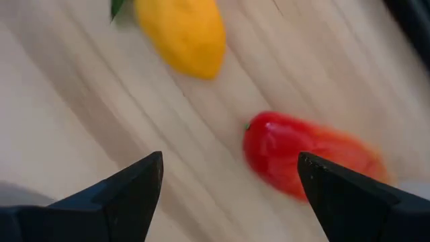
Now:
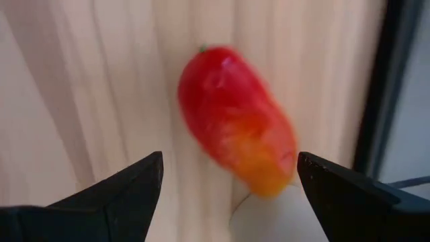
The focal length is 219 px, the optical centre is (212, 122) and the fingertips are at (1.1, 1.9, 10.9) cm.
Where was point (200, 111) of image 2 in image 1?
[271, 171]
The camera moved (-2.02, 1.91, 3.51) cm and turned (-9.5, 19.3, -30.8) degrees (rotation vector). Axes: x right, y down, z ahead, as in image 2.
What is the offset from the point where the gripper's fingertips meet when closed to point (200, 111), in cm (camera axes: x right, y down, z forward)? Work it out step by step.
Same point in image 1: (271, 171)
Lens distortion: small
With the camera's turn undone = (271, 171) rotated by (9.5, -19.3, 30.8) degrees = (176, 138)
Shift in y = 138 − 111 = 27 px
Pixels from centre = 138 − 122 = 16 px
Depth = (focal length × move down − pixels from centre × move ahead) / shift = (219 × 1.91 − 16 × 3.51) / 27 = (418.29 − 56.16) / 27 = 362.13 / 27 = 13.4 cm
Right of the camera = (x − centre x) × depth / focal length = (200 − 212) × 13.4 / 219 = -0.7 cm
Down from the camera = (y − centre y) × depth / focal length = (111 − 122) × 13.4 / 219 = -0.7 cm
From the fingertips = (right, down, depth) − fingertips = (-0.7, -0.7, 13.4) − (1.1, 1.9, 10.9) = (-1.8, -2.6, 2.5) cm
Between the fingers? no
